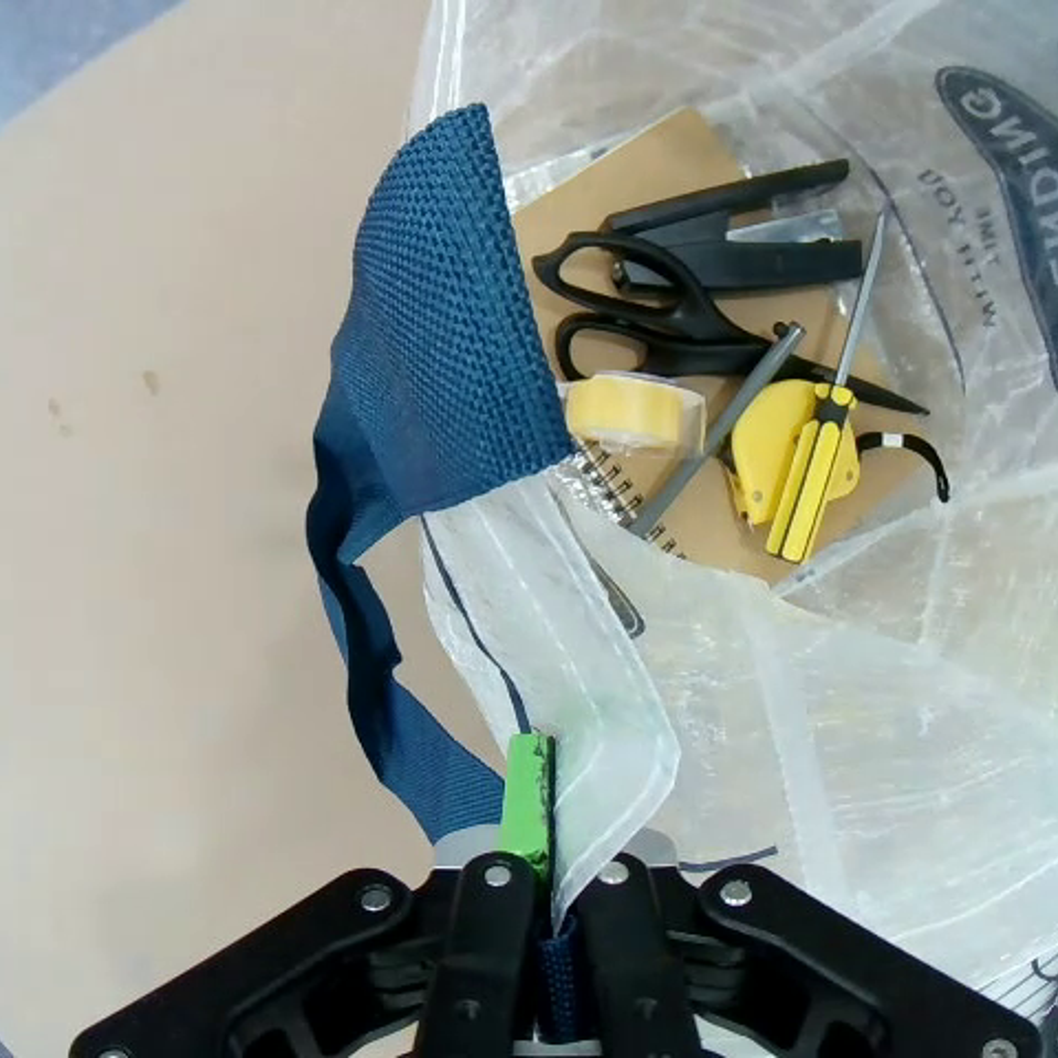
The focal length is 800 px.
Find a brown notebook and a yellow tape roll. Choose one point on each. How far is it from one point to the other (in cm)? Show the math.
Brown notebook: at (677, 179), depth ≈ 34.3 cm
Yellow tape roll: at (633, 411), depth ≈ 35.5 cm
Difference across the image ≈ 11.2 cm
Depth difference = 35.5 - 34.3 = 1.2 cm
Straight-line distance = √(difference across the image² + depth difference²) = √(11.2² + 1.2²) = 11.3 cm
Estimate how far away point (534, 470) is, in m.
0.111
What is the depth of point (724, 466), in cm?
37.6
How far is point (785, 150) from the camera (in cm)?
34.5
